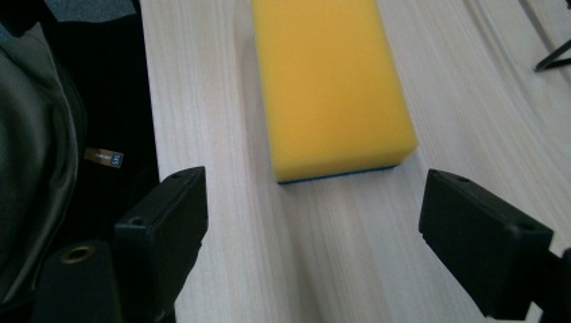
Kindly provide the distance between the spot at pixel (272, 152) and the spot at pixel (383, 84). Report lengths in m.
Answer: About 0.063 m apart.
how far past the spot at pixel (500, 300) is the spot at pixel (50, 94), depth-wise
Report lengths in m.
Answer: 0.202 m, approximately.
How far off is the spot at pixel (272, 152) from whoever took this picture, in m?
Answer: 0.138 m or so.
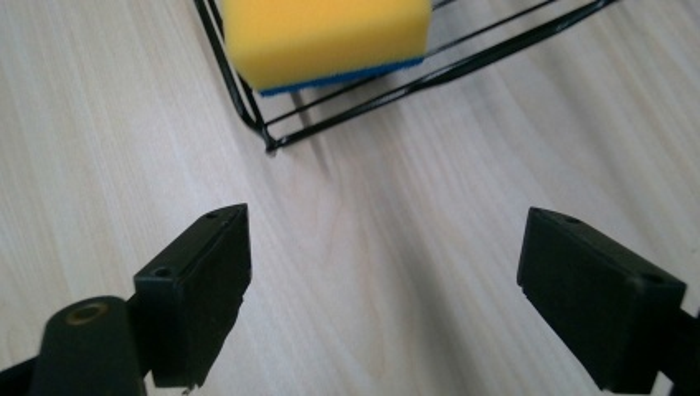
Kindly provide the distance between the spot at pixel (172, 103) and the spot at pixel (682, 269). Report lengths in m.
Answer: About 0.257 m apart.
how far past the spot at pixel (682, 269) is the spot at pixel (71, 289), depth-wise
Report lengths in m.
Answer: 0.030 m, approximately.
How far off is the spot at pixel (172, 103) from whoever took this picture, in m?
Answer: 0.192 m or so.
